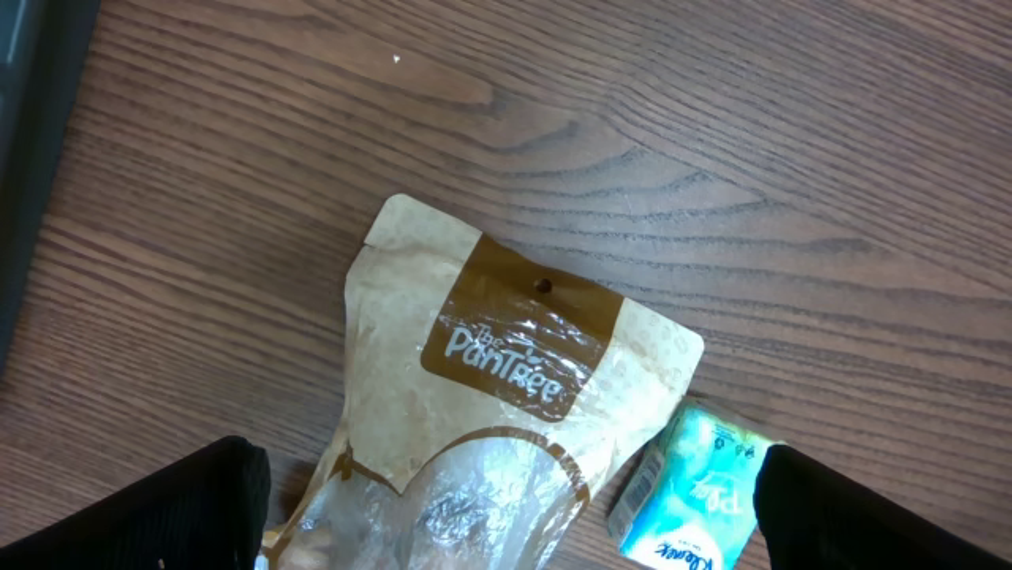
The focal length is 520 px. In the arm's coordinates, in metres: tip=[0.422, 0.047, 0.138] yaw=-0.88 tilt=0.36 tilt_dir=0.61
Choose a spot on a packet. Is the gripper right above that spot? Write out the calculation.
Packet: at (517, 372)
Spot straight below the gripper: (497, 338)
Gap right in the image ~ 0.009 m
Gap up in the image ~ -0.015 m
Image right, in the arm's axes = (cos(yaw), sin(yaw)) = (cos(-0.88), sin(-0.88)) = (0.637, -0.771)
Image up, in the arm's axes = (-sin(yaw), cos(yaw)) = (0.771, 0.637)
Move = gap right * image right + gap up * image up = 0.009 * (0.637, -0.771) + (-0.015) * (0.771, 0.637) = (-0.006, -0.016) m
New position = tip + move = (0.422, 0.047) + (-0.006, -0.016) = (0.416, 0.031) m
Distance to move = sqrt((-0.006)**2 + (-0.016)**2) = 0.017 m
Lined up (within 0.02 m)? 0.017 < 0.02, so yes
